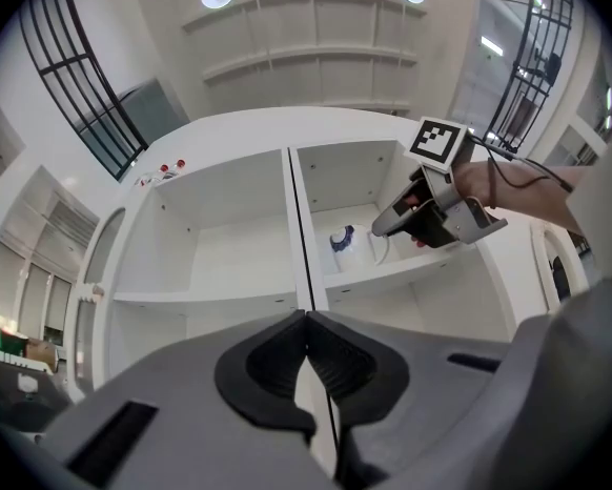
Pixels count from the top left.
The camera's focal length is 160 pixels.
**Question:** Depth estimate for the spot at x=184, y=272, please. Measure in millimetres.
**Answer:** About 444 millimetres from the camera.

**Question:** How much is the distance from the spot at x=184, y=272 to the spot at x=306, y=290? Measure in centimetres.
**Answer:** Looks like 47.5 centimetres.

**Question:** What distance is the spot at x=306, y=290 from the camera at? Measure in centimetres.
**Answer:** Depth: 18.4 centimetres.

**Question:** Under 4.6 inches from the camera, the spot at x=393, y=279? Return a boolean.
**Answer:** False

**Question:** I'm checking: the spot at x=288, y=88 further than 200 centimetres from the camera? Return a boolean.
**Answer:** True

